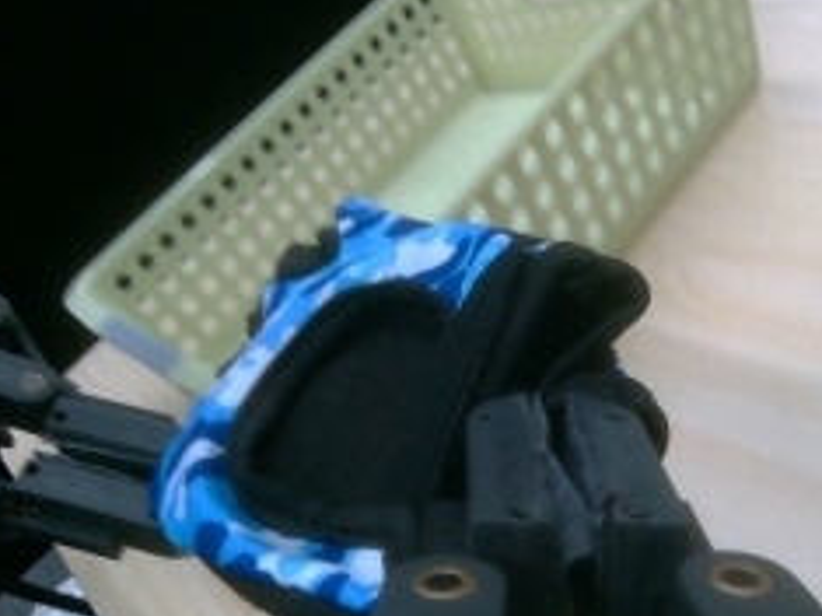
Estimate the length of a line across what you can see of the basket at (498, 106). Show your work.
True size ≈ 32.3 cm
Edges: (96, 259), (748, 36)
Size in the image = √((748 - 96)² + (259 - 36)²) = 689 px
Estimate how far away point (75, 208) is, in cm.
77.5
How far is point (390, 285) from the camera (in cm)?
13.2
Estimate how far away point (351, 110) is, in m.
0.432
